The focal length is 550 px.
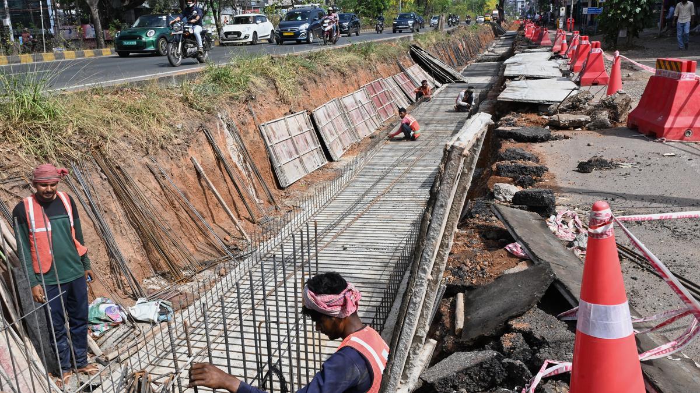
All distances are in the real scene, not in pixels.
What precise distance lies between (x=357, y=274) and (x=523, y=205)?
2.06 meters

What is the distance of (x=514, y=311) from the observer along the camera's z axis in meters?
3.75

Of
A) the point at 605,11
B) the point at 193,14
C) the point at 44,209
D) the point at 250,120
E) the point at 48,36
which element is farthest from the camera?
the point at 48,36

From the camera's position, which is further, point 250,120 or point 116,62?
point 116,62

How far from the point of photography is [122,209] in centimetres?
649

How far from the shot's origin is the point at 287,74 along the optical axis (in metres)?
12.2

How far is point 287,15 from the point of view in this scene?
2502cm

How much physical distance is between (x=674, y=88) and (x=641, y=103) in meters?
1.13

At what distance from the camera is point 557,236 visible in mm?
5199

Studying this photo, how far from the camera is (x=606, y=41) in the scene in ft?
71.5

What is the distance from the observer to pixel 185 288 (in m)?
6.38

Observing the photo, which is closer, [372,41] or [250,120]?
[250,120]

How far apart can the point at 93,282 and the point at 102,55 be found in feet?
60.6

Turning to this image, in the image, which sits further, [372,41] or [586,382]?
[372,41]

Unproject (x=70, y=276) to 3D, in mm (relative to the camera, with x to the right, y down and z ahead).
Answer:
(-2262, 652, 4449)

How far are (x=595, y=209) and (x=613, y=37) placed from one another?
70.5 ft

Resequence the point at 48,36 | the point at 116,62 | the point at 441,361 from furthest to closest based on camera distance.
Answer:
the point at 48,36, the point at 116,62, the point at 441,361

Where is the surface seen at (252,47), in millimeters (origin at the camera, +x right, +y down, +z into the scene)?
(-3660, -5627, 20688)

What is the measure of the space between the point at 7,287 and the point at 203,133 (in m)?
4.61

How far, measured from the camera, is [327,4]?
56656 millimetres

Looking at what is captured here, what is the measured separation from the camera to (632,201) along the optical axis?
6.23m

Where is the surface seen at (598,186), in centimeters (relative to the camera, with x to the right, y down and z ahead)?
(309, -12, 683)

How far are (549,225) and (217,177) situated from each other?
513cm
